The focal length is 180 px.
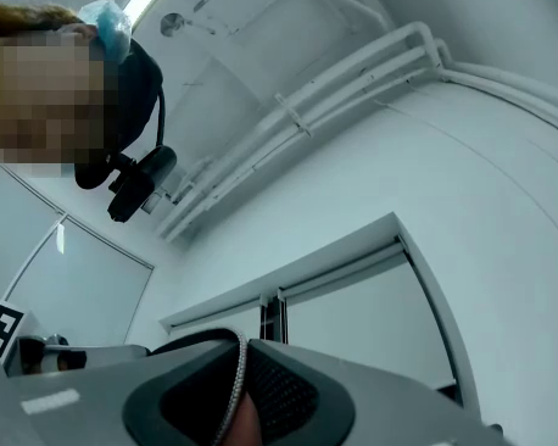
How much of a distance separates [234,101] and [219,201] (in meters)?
1.189

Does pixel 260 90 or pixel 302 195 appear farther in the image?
pixel 260 90

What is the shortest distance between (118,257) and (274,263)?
1.692 meters

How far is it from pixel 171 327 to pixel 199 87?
8.693 ft

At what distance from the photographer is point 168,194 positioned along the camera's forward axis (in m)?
2.080

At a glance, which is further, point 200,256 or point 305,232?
point 200,256

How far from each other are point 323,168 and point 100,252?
2.154m

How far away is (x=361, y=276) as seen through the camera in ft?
2.744

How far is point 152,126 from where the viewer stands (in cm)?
200.5

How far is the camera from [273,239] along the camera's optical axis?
1.122 m

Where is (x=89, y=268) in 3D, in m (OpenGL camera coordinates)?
(-1.754, -0.367, -1.138)

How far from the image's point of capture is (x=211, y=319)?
1207 millimetres

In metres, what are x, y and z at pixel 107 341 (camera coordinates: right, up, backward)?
(-1.444, -0.985, -0.948)

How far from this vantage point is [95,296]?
1.069 meters

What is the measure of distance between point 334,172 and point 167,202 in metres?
1.865

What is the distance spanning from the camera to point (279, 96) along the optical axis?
1.236m

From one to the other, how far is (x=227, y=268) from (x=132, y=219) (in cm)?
151.5

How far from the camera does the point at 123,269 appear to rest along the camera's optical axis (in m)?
1.425

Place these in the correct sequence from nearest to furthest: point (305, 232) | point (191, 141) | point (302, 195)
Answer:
1. point (305, 232)
2. point (302, 195)
3. point (191, 141)

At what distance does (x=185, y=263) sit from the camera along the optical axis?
1.871 metres

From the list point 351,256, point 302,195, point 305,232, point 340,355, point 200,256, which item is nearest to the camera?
point 340,355

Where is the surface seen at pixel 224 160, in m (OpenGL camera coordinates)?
(-0.447, 0.547, -1.513)
